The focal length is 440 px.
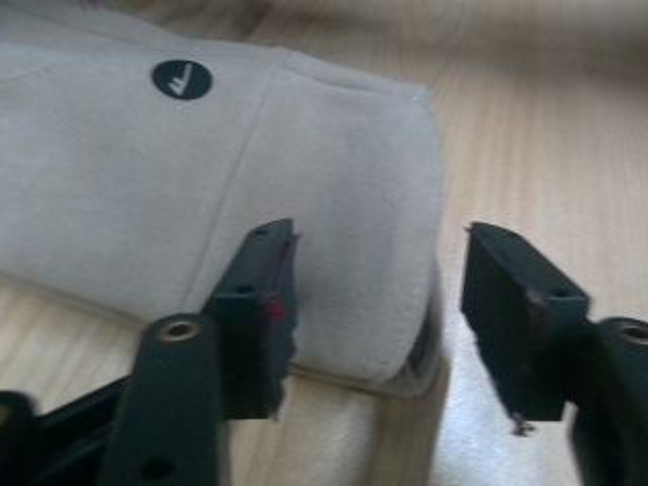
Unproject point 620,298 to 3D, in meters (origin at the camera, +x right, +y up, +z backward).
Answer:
(0.088, -0.017, -0.126)

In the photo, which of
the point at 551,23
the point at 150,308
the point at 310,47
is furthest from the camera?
the point at 551,23

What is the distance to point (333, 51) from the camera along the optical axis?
0.574ft

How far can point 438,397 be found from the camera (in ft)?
0.354

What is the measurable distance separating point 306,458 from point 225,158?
76 millimetres

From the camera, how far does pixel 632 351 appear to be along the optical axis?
5.9 centimetres

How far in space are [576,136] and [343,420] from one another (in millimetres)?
134

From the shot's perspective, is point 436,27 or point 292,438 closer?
point 292,438

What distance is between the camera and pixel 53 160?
0.359 ft

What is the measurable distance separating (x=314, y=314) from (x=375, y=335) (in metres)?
0.014

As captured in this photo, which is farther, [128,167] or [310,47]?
[310,47]

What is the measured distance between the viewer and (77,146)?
0.113m

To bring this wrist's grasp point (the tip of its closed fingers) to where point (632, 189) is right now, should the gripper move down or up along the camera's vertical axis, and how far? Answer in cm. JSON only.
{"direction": "up", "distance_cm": 2.6}

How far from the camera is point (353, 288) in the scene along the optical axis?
0.327 feet

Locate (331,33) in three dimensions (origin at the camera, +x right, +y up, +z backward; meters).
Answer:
(0.003, 0.087, -0.181)

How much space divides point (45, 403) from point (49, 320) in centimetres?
2.1

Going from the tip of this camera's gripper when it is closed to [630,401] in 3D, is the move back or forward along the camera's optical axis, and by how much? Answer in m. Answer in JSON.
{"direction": "back", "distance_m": 0.062}

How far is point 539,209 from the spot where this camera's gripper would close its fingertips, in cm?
6.7

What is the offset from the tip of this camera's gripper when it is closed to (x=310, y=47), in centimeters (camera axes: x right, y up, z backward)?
(-1.9, 8.6, -6.2)

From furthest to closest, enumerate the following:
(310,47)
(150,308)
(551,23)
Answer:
(551,23) → (310,47) → (150,308)

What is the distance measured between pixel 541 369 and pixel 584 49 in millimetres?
180

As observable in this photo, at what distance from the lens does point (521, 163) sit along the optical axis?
0.152 m

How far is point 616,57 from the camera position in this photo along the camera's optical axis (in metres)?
0.189

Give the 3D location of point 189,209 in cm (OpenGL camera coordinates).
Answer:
(-3.3, 0.8, -10.8)

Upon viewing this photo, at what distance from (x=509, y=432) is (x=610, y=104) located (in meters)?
0.142

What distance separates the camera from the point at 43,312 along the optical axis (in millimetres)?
112
